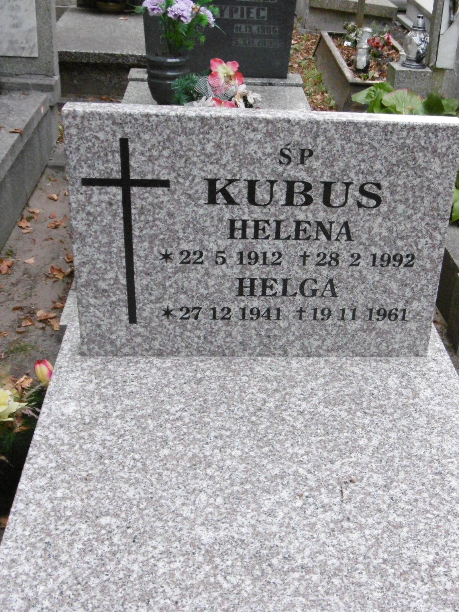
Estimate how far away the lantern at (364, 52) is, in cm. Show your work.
Opposite edges: (365, 26), (361, 71)
Physical span: about 26.5 cm
Span in pixels = sqrt((365 - 361)^2 + (71 - 26)^2) = 45 px
Focal length: about 900 px
Distance = focal length * physical span / span in pixels = 900 * 26.5 / 45 = 530.0 cm
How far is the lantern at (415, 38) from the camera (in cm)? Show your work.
Opposite edges: (420, 15), (413, 68)
Physical span: about 26.2 cm
Span in pixels = sqrt((420 - 413)^2 + (68 - 15)^2) = 53 px
Distance = focal length * physical span / span in pixels = 900 * 26.2 / 53 = 444.9 cm
